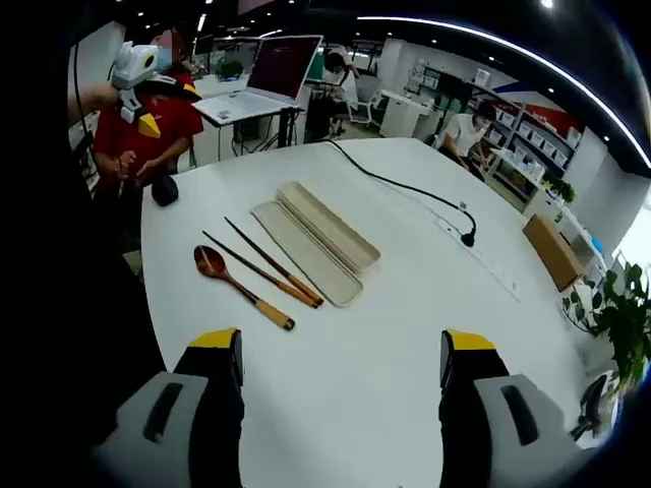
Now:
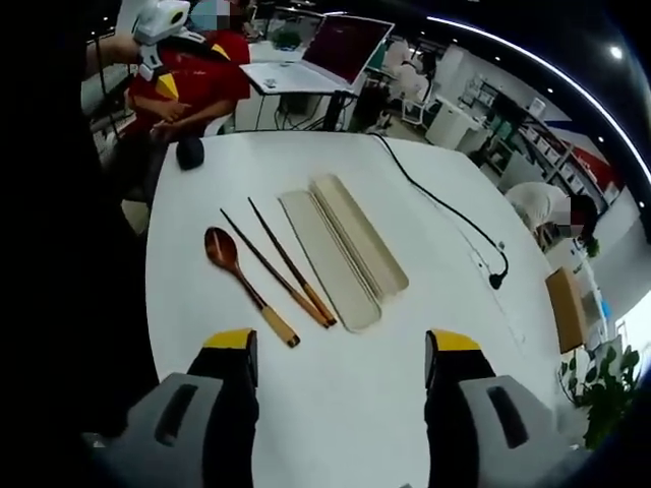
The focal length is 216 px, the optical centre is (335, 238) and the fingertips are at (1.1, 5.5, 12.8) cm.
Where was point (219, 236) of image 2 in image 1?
[206, 252]
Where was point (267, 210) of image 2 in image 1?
[243, 224]
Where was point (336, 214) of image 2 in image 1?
[304, 214]
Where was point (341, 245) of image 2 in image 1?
[314, 238]
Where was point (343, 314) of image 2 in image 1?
[328, 293]
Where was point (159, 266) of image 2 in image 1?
[158, 290]
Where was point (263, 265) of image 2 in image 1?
[249, 267]
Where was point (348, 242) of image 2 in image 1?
[319, 234]
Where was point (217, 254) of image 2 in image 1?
[207, 267]
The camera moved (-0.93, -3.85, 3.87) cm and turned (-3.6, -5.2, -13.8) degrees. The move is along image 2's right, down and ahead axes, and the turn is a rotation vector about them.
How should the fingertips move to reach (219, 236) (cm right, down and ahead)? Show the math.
Match in image 1: (206, 252)
Lens distortion: too large to triangulate
Depth: about 25.2 cm
Right of the camera: about -15.2 cm
Down from the camera: about -0.3 cm
From the fingertips = (right, down, depth) - fingertips = (-15.2, -0.3, 25.2) - (1.1, 5.5, 12.8) = (-16.3, -5.8, 12.4) cm
Between the fingers? no
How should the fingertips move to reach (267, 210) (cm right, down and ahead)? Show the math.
Match in image 1: (243, 224)
Lens distortion: too large to triangulate
Depth: about 32.3 cm
Right of the camera: about -10.7 cm
Down from the camera: about -4.3 cm
From the fingertips = (right, down, depth) - fingertips = (-10.7, -4.3, 32.3) - (1.1, 5.5, 12.8) = (-11.8, -9.8, 19.5) cm
Between the fingers? no
